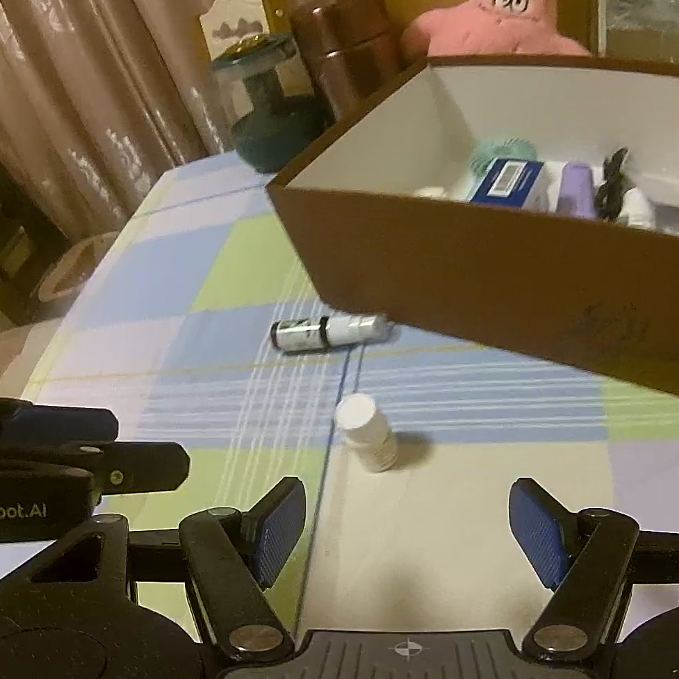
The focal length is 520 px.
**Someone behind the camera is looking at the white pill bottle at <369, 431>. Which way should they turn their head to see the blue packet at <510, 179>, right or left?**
Right.

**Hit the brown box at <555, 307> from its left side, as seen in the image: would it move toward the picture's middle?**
No.

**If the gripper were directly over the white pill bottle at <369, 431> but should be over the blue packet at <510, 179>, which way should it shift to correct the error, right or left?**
Right.

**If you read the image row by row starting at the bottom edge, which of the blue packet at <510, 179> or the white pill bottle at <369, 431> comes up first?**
The white pill bottle.

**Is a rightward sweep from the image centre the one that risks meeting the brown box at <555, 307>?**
Yes.

